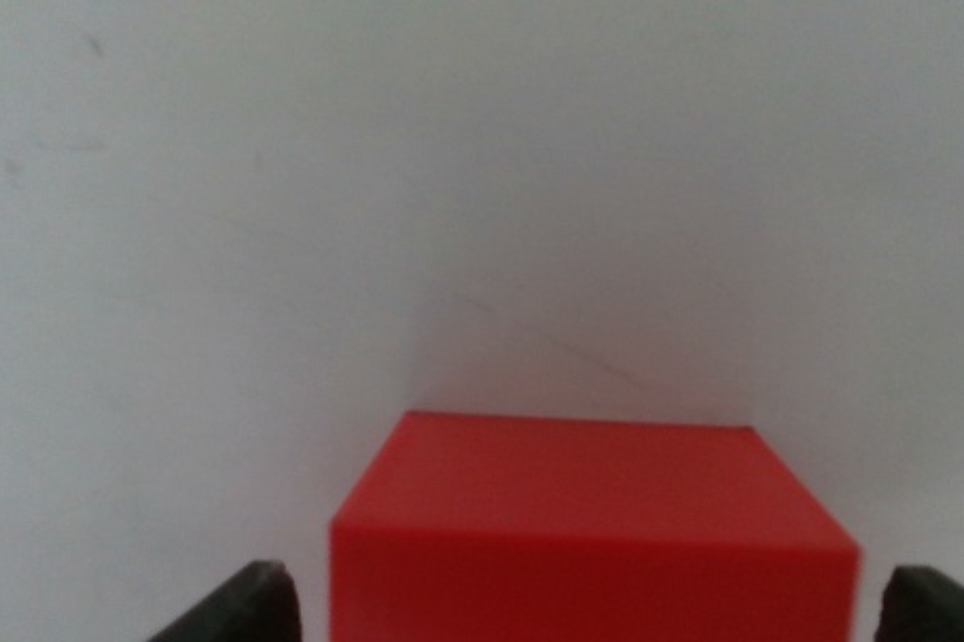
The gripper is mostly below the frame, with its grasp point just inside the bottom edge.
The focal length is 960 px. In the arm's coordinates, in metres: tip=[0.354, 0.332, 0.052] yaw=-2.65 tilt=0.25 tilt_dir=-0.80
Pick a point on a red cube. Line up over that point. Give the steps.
Red cube: at (592, 581)
Where the gripper would land: (585, 634)
Error right in the image: about 0.001 m
Error up in the image: about 0.013 m
Image right, in the arm's axes = (cos(yaw), sin(yaw)) = (cos(-2.65), sin(-2.65)) = (-0.882, -0.472)
Image up, in the arm's axes = (-sin(yaw), cos(yaw)) = (0.472, -0.882)
Move = error right * image right + error up * image up = 0.001 * (-0.882, -0.472) + 0.013 * (0.472, -0.882) = (0.005, -0.012) m
New position = tip + move = (0.354, 0.332) + (0.005, -0.012) = (0.359, 0.320) m
Distance to move = sqrt(0.005^2 + (-0.012)^2) = 0.013 m
Lined up to begin with (within 0.02 m)? 0.013 < 0.02, so yes
